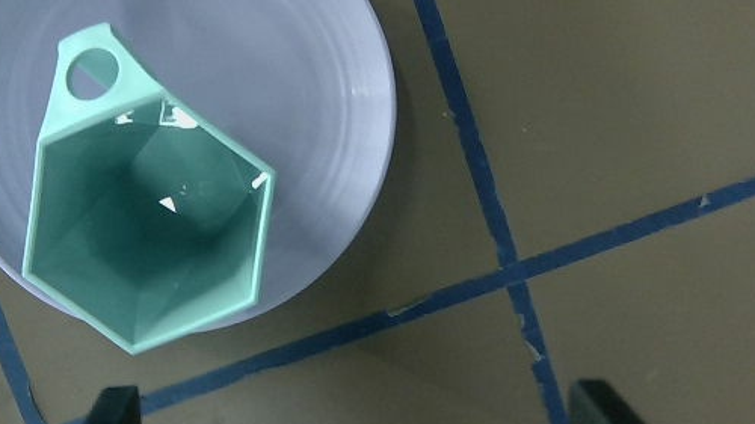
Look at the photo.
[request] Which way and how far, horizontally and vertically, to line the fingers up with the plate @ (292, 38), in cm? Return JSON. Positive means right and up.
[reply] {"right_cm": -1.5, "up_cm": 8.9}
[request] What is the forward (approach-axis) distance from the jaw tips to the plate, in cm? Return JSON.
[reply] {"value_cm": 18.0}
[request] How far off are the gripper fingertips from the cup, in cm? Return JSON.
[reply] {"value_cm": 18.7}
